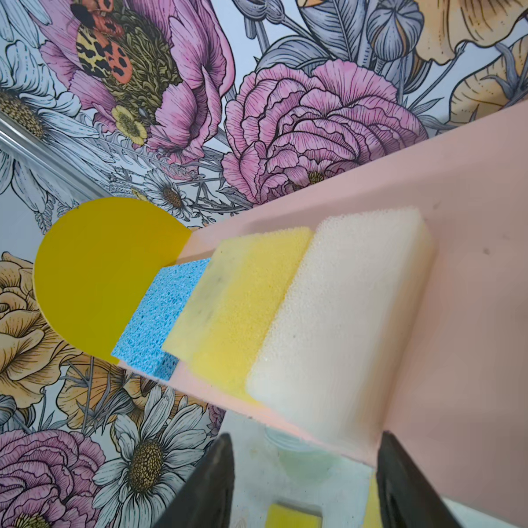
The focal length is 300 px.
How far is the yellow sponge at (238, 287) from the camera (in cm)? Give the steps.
True size: about 11.2 cm
Endpoints: (205, 379), (258, 234)
Size in pixels = sqrt((258 - 205)^2 + (379 - 234)^2) = 154 px
Distance = focal length * true size / size in pixels = 300 * 11.2 / 154 = 21.8 cm
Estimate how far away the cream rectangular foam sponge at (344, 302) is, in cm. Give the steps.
True size: about 11.1 cm
Endpoints: (307, 430), (371, 211)
Size in pixels = sqrt((371 - 307)^2 + (430 - 211)^2) = 228 px
Distance = focal length * true size / size in pixels = 300 * 11.1 / 228 = 14.6 cm
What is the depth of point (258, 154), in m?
0.461
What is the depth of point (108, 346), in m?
0.366
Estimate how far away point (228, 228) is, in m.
0.371
